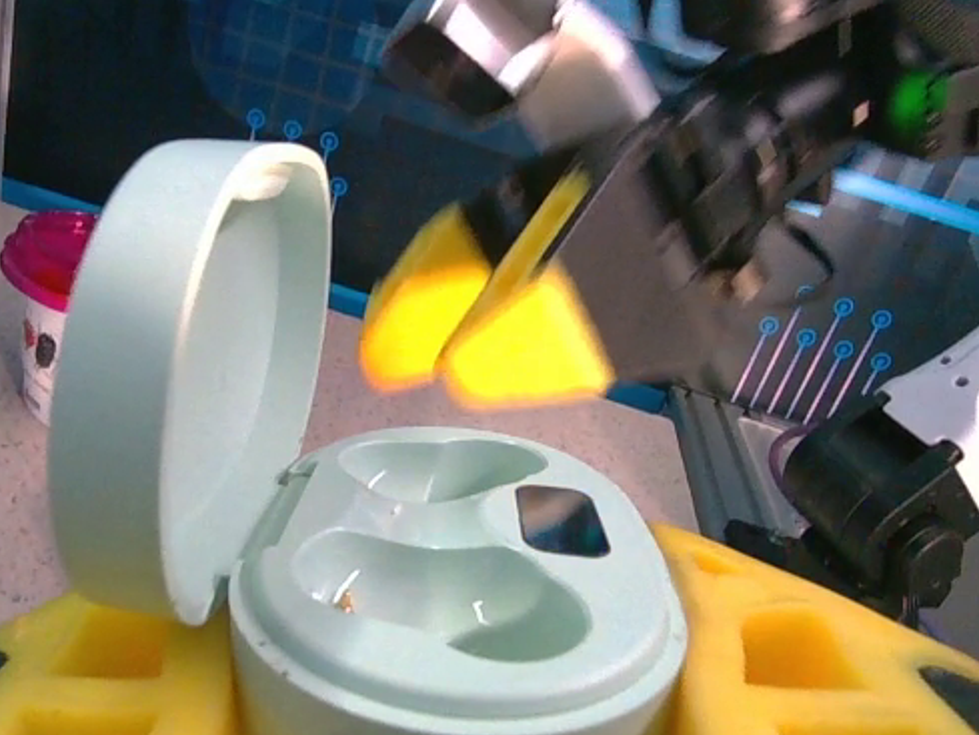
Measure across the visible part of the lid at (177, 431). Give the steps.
True size ≈ 3.5 cm
Edges: (146, 612), (227, 142)
Size in the image = √((227 - 146)² + (612 - 142)²) = 477 px
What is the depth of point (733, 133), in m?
0.238
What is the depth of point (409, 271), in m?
0.259
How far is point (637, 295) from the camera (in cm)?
19.4
